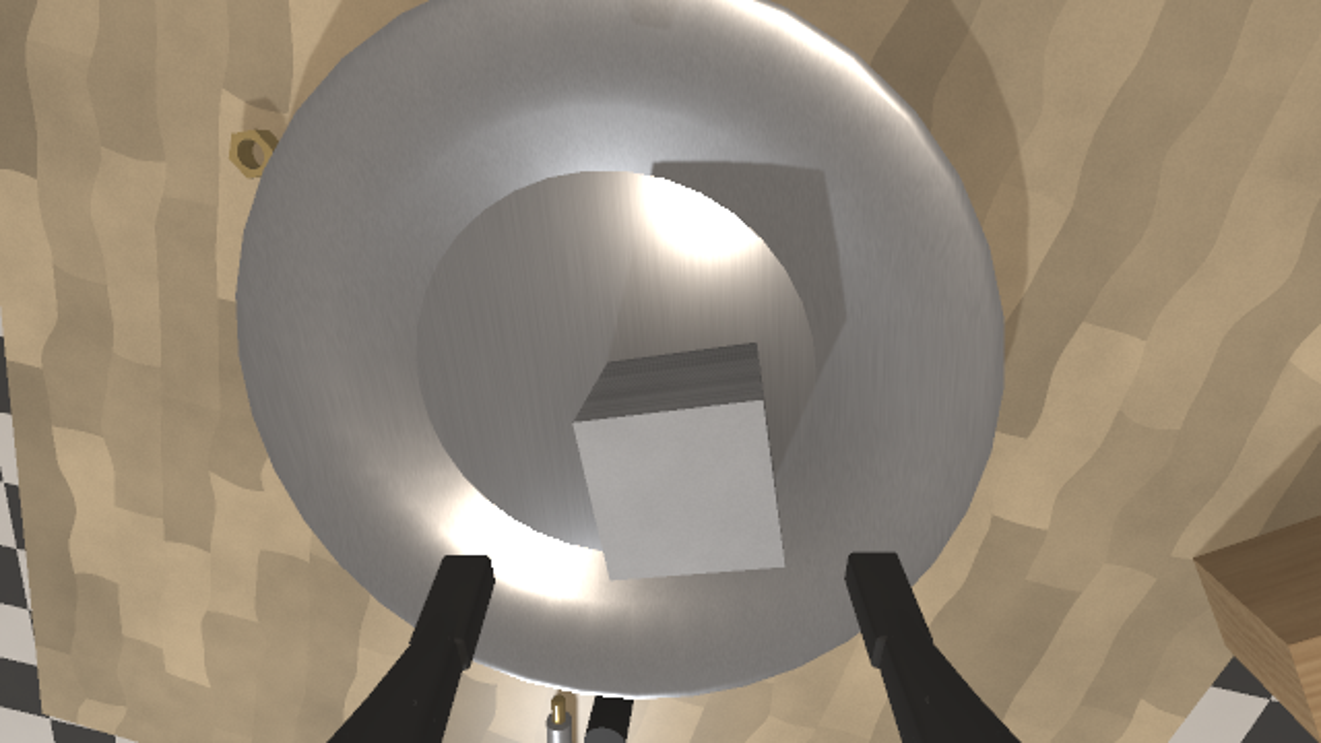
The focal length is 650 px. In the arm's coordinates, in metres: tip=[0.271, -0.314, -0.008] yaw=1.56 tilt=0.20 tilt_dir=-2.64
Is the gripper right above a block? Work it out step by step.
Block: at (682, 465)
Going straight down, the gripper lands at: (684, 466)
Error right in the picture ≈ -0.001 m
Error up in the picture ≈ 0.000 m
Picture right, in the arm's axes = (cos(yaw), sin(yaw)) = (cos(1.56), sin(1.56)) = (0.011, 1.000)
Picture up, in the arm's axes = (-sin(yaw), cos(yaw)) = (-1.000, 0.011)
Move = error right × picture right + error up × picture up = -0.001 × (0.011, 1.000) + 0.000 × (-1.000, 0.011) = (0.000, -0.001) m
Goal = tip + move = (0.271, -0.314) + (0.000, -0.001) = (0.271, -0.315) m
Distance to move = √(0.000² + (-0.001)²) = 0.001 m
Lined up (within 0.02 m)? 0.001 < 0.02, so yes
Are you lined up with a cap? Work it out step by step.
Cap: at (609, 721)
Going straight down, the gripper lands at: (684, 466)
Error right in the picture ≈ -0.029 m
Error up in the picture ≈ -0.117 m
Picture right, in the arm's axes = (cos(yaw), sin(yaw)) = (cos(1.56), sin(1.56)) = (0.011, 1.000)
Picture up, in the arm's axes = (-sin(yaw), cos(yaw)) = (-1.000, 0.011)
Move = error right × picture right + error up × picture up = -0.029 × (0.011, 1.000) + (-0.117) × (-1.000, 0.011) = (0.117, -0.030) m
Goal = tip + move = (0.271, -0.314) + (0.117, -0.030) = (0.388, -0.344) m
Distance to move = √(0.117² + (-0.030)²) = 0.121 m
Lined up (within 0.02 m)? 0.121 ≥ 0.02, so no
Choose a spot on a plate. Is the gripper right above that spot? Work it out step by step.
Plate: at (587, 246)
Going straight down, the gripper lands at: (684, 466)
Error right in the picture ≈ -0.033 m
Error up in the picture ≈ 0.047 m
Picture right, in the arm's axes = (cos(yaw), sin(yaw)) = (cos(1.56), sin(1.56)) = (0.011, 1.000)
Picture up, in the arm's axes = (-sin(yaw), cos(yaw)) = (-1.000, 0.011)
Move = error right × picture right + error up × picture up = -0.033 × (0.011, 1.000) + 0.047 × (-1.000, 0.011) = (-0.047, -0.032) m
Goal = tip + move = (0.271, -0.314) + (-0.047, -0.032) = (0.224, -0.346) m
Distance to move = √((-0.047)² + (-0.032)²) = 0.057 m
Lined up (within 0.02 m)? 0.057 ≥ 0.02, so no
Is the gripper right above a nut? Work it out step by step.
Nut: at (246, 151)
Going straight down, the gripper lands at: (684, 466)
Error right in the picture ≈ -0.137 m
Error up in the picture ≈ 0.075 m
Picture right, in the arm's axes = (cos(yaw), sin(yaw)) = (cos(1.56), sin(1.56)) = (0.011, 1.000)
Picture up, in the arm's axes = (-sin(yaw), cos(yaw)) = (-1.000, 0.011)
Move = error right × picture right + error up × picture up = -0.137 × (0.011, 1.000) + 0.075 × (-1.000, 0.011) = (-0.077, -0.136) m
Goal = tip + move = (0.271, -0.314) + (-0.077, -0.136) = (0.194, -0.450) m
Distance to move = √((-0.077)² + (-0.136)²) = 0.156 m
Lined up (within 0.02 m)? 0.156 ≥ 0.02, so no
